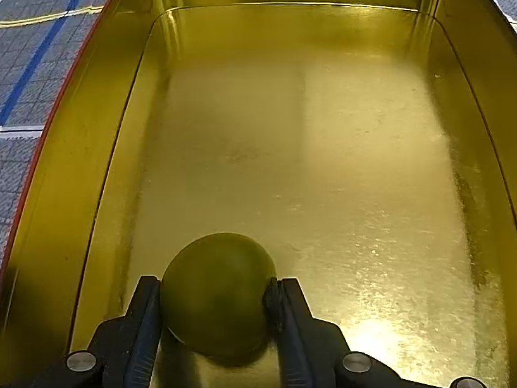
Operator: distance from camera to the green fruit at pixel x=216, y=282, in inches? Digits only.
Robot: 4
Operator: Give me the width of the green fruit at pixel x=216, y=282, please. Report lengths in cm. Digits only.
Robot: 3
